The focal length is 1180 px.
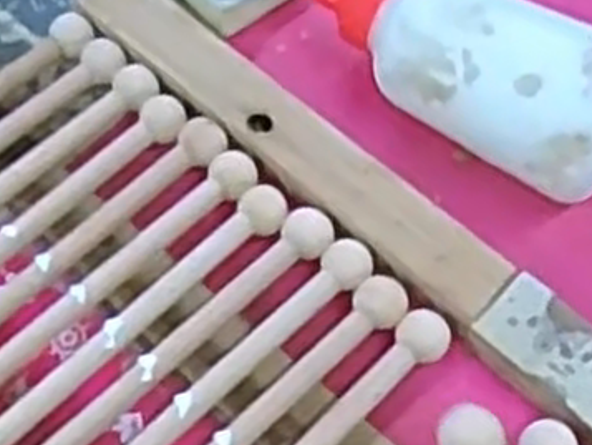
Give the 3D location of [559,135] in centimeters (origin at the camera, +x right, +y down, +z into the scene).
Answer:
(9.3, -3.1, 42.0)

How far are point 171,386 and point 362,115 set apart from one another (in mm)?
137

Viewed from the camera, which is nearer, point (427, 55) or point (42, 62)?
point (427, 55)

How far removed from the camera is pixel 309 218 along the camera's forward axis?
17.44 inches

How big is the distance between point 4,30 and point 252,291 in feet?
0.544

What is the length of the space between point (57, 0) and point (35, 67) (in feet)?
0.146

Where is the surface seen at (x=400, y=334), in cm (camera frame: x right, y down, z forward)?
(3.7, 4.0, 42.2)

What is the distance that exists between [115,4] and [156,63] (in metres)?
0.035

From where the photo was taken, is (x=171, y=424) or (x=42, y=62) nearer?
(x=171, y=424)

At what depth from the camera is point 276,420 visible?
0.409 m

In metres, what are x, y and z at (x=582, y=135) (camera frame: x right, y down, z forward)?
(0.100, -0.031, 0.416)

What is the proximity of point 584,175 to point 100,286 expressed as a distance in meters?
0.179

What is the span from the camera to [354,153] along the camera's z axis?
449 millimetres

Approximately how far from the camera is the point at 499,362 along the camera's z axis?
1.370 feet

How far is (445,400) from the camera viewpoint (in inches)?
16.72

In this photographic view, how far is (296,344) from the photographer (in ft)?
1.405

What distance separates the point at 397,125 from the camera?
474 millimetres

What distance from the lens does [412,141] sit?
0.471m

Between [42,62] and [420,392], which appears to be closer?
[420,392]

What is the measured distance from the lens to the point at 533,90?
16.63 inches

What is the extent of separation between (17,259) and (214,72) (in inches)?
4.21
